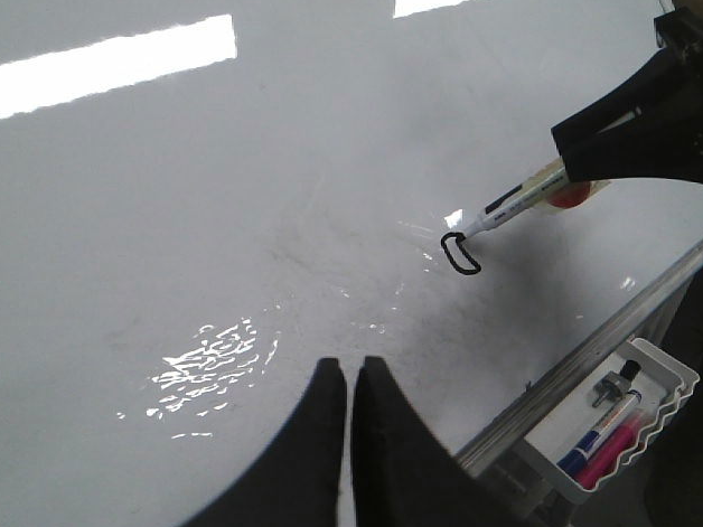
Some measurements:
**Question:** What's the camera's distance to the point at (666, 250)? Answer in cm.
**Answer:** Approximately 49.7 cm.

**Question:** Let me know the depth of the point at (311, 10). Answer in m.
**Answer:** Approximately 0.342 m.

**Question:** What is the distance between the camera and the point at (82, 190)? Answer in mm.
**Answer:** Approximately 259 mm.

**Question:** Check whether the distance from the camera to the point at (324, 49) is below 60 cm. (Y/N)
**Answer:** Y.

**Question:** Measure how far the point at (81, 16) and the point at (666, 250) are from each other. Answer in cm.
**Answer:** Approximately 48.5 cm.

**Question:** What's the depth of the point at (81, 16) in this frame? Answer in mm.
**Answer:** Approximately 269 mm.

